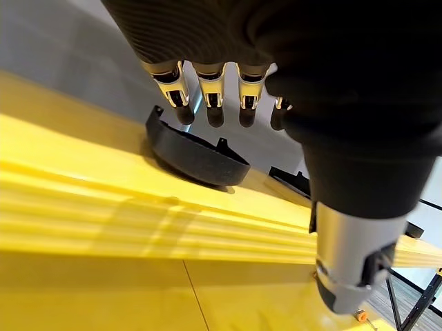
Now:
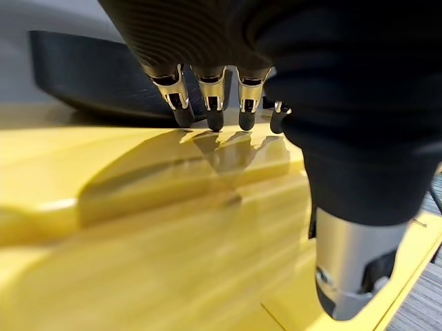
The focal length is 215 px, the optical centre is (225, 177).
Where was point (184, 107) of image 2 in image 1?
on the gripper
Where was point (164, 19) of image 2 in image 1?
on the gripper
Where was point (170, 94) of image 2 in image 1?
on the gripper
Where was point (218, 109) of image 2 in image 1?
on the gripper
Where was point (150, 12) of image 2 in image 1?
on the gripper
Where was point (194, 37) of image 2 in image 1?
on the gripper
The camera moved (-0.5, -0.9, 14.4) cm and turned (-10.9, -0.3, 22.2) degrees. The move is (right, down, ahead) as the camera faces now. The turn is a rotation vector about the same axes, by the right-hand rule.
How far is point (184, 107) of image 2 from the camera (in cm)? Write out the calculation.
Match in image 1: it moves with the camera, so can't triangulate
Depth ≈ 16.4 cm
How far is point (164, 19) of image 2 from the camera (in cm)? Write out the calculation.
Match in image 1: it moves with the camera, so can't triangulate
Depth ≈ 7.0 cm
